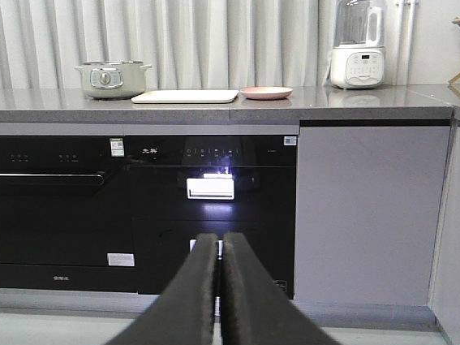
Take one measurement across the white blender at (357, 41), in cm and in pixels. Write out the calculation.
Actual size: about 21.9 cm
Endpoints: (334, 41), (384, 43)
Apparent size = sqrt((384 - 334)^2 + (43 - 41)^2) = 50 px
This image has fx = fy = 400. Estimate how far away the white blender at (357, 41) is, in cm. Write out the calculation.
Depth = focal length * actual size / apparent size = 400 * 21.9 / 50 = 175.2 cm
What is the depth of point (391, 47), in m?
1.78
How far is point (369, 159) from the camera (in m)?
1.32
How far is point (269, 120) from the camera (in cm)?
130.9
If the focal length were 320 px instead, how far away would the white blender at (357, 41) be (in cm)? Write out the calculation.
Depth = focal length * actual size / apparent size = 320 * 21.9 / 50 = 140.2 cm
